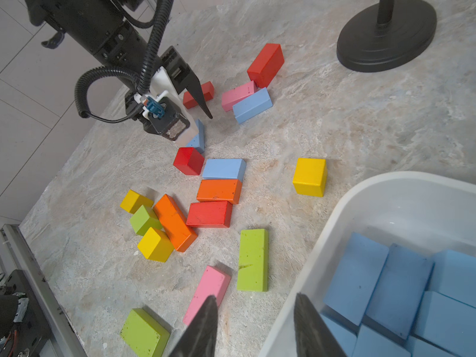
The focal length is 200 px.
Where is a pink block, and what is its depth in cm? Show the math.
Location: (245, 91)
Endpoints: (221, 104), (255, 87)
Size in pixels = √((255 - 221)² + (104 - 87)²) = 38 px
Physical size ≈ 6.4 cm
Depth = focal length × physical size / size in pixels = 200 × 6.4 / 38 = 33.7 cm
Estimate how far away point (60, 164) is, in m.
0.58
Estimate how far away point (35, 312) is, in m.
0.33
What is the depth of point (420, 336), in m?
0.14
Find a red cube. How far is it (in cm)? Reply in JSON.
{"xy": [189, 160], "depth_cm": 30.0}
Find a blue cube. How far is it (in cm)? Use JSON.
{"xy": [358, 272], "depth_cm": 16.1}
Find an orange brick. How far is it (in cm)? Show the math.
Location: (181, 234)
Endpoints: (164, 229), (184, 216)
Size in pixels = √((184 - 164)² + (229 - 216)²) = 24 px
Physical size ≈ 3.5 cm
Depth = focal length × physical size / size in pixels = 200 × 3.5 / 24 = 29.2 cm
